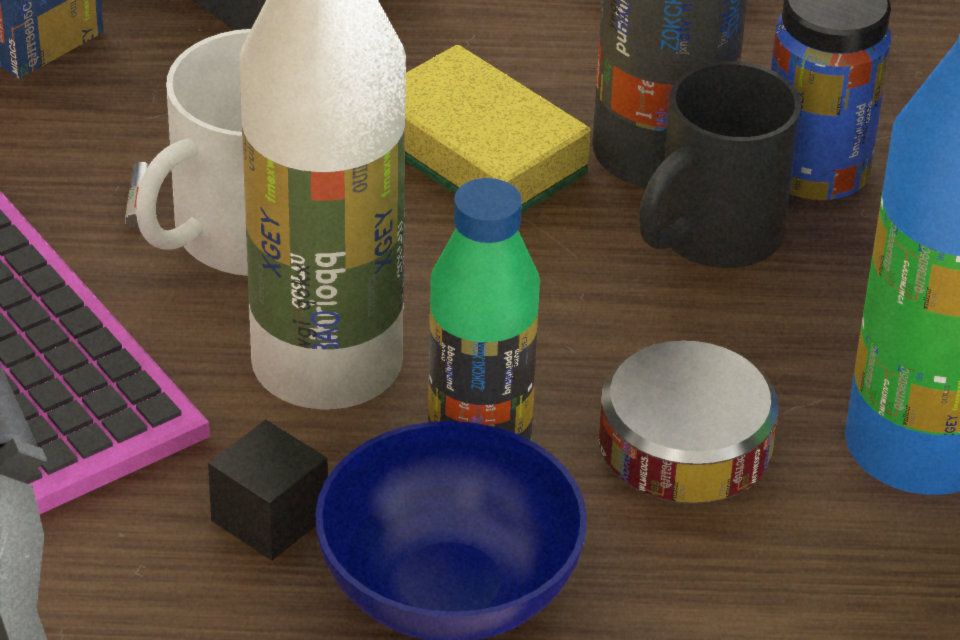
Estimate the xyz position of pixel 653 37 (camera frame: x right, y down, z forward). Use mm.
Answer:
(90, -146, 1446)

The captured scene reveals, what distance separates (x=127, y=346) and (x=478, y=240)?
0.743 feet

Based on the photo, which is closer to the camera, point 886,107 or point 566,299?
point 566,299

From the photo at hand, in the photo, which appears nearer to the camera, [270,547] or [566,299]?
[270,547]

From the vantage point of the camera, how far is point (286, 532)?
4.262 ft

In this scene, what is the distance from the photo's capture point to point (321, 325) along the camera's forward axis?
4.396 feet

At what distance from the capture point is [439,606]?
1.277 metres

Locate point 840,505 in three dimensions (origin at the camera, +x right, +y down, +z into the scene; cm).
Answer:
(17.2, 8.9, 133.7)

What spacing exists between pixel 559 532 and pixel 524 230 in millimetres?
245

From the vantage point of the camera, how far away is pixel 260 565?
129.9 centimetres

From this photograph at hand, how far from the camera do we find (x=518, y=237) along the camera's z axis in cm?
126.5

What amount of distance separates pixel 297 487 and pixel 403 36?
40.2 cm

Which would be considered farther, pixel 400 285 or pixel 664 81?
pixel 664 81

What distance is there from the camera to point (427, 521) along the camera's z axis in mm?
1313

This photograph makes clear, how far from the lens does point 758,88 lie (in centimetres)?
146.1

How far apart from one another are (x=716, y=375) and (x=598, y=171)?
207mm

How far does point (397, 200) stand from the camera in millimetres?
1318
